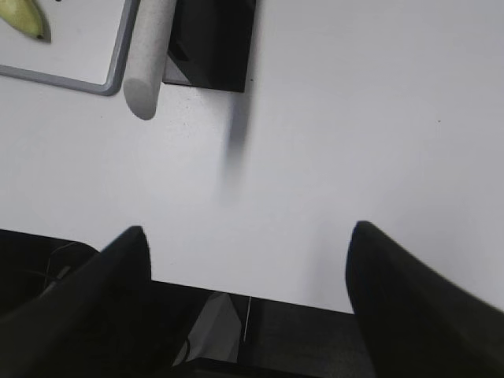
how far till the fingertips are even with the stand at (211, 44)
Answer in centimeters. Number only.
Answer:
25.3
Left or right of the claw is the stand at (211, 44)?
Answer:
left
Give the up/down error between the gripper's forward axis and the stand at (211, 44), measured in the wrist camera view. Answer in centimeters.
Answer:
3.7 up
